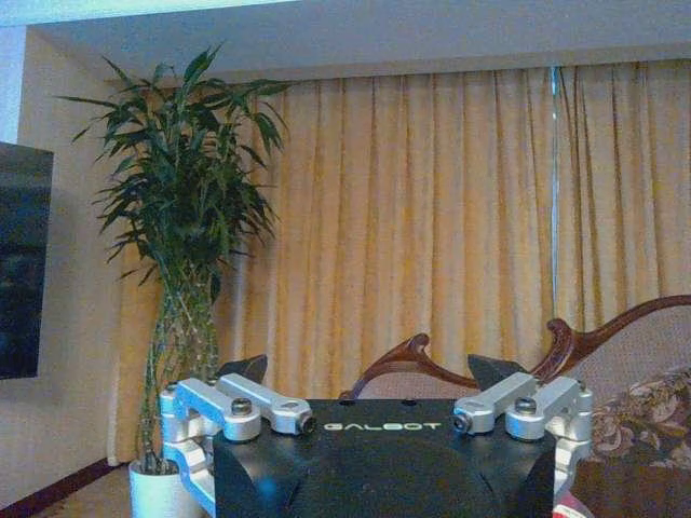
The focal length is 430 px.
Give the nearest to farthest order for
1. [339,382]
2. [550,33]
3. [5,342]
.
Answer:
[5,342] < [550,33] < [339,382]

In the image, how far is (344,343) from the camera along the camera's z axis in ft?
7.867

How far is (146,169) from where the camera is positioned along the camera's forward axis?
181.2 cm

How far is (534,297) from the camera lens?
223.4cm

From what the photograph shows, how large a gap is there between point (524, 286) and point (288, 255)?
1.311 meters

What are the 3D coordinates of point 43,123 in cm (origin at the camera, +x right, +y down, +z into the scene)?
(-148.4, -68.8, 205.7)

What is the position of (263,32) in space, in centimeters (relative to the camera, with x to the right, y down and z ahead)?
(-39.8, -110.0, 200.6)

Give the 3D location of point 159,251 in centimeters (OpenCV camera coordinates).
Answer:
(-80.7, -5.3, 181.3)

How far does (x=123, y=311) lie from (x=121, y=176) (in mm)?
808

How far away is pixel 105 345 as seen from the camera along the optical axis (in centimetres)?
247.4

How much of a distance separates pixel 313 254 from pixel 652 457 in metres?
1.752

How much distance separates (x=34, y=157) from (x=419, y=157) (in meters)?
1.846

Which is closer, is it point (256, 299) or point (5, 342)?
point (5, 342)

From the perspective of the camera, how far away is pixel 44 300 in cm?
208.7

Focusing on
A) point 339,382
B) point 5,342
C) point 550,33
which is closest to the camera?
point 5,342

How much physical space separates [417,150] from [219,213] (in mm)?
1213

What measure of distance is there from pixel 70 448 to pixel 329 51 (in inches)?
97.98

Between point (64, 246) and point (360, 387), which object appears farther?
point (64, 246)

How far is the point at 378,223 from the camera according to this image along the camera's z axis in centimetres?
241.9

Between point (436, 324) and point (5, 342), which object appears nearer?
point (5, 342)

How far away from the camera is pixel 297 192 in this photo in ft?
8.237

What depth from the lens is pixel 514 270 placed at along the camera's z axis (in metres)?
2.269

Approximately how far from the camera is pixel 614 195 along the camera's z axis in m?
2.266
